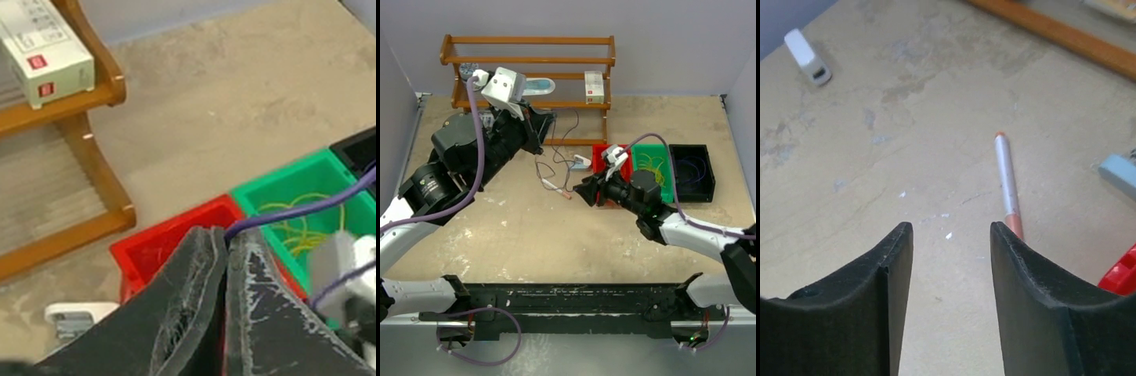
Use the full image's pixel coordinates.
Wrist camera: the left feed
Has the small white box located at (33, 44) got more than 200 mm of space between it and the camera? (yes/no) yes
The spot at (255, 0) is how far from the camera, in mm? 930 mm
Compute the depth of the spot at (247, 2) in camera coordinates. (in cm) 92.2 cm
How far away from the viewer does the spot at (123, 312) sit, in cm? 9.7 cm
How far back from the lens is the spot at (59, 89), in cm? 55.8 cm
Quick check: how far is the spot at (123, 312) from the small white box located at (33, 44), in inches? 19.3 in
